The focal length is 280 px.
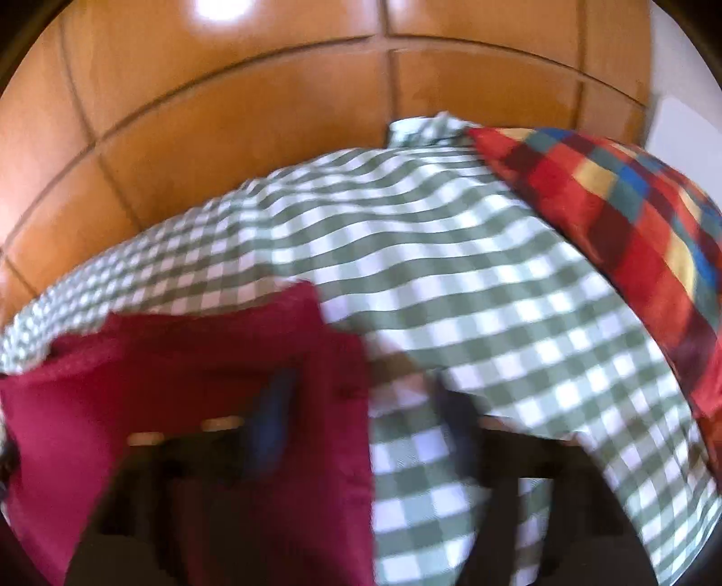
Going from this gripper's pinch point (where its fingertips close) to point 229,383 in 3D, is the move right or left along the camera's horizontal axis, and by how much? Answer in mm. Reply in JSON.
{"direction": "left", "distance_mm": 70}

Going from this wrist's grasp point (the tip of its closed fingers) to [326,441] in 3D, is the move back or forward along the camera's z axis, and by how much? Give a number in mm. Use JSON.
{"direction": "back", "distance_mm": 24}

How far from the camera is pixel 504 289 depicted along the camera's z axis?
0.527 feet

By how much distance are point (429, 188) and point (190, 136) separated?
30.1 cm

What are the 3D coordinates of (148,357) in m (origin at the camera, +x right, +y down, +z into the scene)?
(-0.133, 0.034, 0.135)

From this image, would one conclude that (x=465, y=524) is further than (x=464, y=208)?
No

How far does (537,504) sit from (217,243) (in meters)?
0.284

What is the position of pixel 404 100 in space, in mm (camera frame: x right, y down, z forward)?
(60, -278, 305)

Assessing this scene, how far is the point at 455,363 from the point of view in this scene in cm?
13.5

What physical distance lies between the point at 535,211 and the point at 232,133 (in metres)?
0.349

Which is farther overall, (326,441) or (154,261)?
(154,261)

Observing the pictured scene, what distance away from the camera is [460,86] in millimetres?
295

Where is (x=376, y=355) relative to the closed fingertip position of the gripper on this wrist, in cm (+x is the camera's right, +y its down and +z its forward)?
(0.7, -0.9, 1.3)

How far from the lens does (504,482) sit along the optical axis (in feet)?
0.181

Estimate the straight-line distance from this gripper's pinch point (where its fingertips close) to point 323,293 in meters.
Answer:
0.065

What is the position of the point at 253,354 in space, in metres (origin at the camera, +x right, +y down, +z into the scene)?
(-0.056, 0.027, 0.136)

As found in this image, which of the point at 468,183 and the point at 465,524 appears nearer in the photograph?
the point at 465,524

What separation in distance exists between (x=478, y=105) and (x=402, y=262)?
1.152 ft

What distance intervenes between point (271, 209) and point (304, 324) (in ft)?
0.447

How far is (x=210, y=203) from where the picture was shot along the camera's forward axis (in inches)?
10.39

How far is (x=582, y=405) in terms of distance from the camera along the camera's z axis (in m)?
0.110

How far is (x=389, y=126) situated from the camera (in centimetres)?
32.6

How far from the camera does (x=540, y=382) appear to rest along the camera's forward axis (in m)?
0.123

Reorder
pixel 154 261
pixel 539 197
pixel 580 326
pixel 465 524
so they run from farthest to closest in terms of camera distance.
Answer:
pixel 154 261 → pixel 539 197 → pixel 580 326 → pixel 465 524

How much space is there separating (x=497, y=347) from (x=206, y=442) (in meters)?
0.142

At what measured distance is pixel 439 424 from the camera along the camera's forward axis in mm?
118

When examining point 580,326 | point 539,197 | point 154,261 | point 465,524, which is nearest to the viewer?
point 465,524
